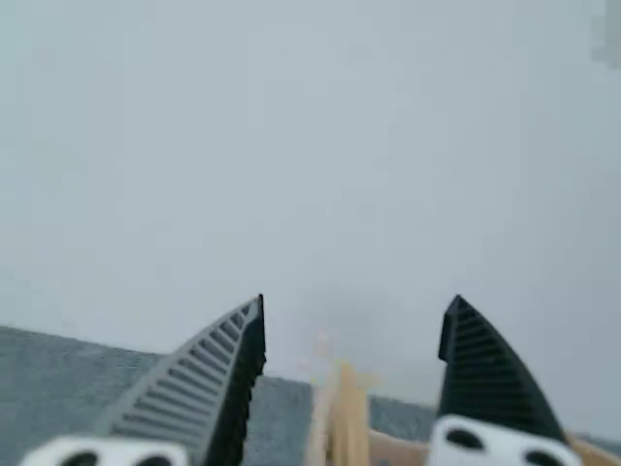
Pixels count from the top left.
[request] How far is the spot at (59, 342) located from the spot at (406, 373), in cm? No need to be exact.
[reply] They're about 34 centimeters apart.
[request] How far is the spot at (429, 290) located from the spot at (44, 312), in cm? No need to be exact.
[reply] They're about 38 centimeters apart.
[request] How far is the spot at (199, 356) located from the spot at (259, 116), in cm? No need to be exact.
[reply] They're about 30 centimeters apart.
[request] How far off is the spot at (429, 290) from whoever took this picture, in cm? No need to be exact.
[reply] About 43 centimeters.
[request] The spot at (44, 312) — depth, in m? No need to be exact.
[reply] Depth: 0.44 meters.
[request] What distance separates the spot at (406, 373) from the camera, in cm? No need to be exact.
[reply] The spot at (406, 373) sits about 46 centimeters away.
